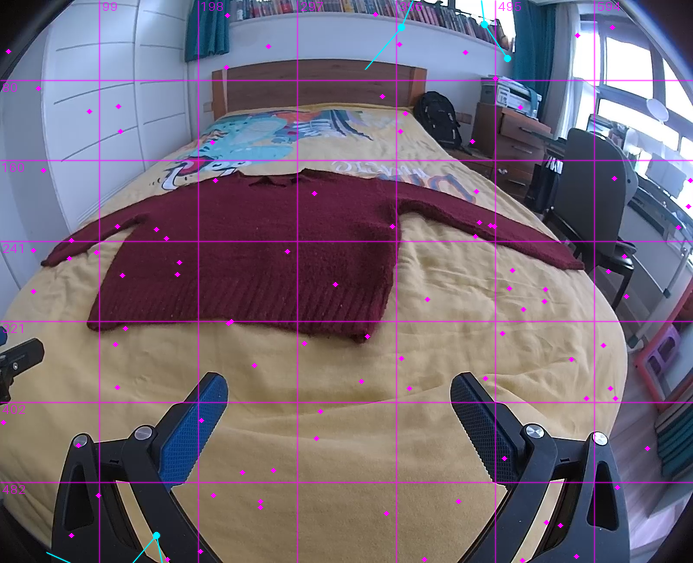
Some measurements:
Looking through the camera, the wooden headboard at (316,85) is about 143.8 centimeters away.
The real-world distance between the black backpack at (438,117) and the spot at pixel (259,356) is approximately 186.6 centimeters.
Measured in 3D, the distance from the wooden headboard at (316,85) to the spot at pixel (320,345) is 192.3 centimeters.
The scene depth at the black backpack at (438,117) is 142.5 centimeters.
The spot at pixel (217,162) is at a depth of 73.3 centimeters.
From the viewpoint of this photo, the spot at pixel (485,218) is 47.0 centimeters away.
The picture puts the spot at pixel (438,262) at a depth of 36.0 centimeters.
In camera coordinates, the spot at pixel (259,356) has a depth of 24.5 centimeters.
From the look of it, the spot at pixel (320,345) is 25.7 centimeters from the camera.
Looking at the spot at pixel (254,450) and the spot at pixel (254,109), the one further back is the spot at pixel (254,109).
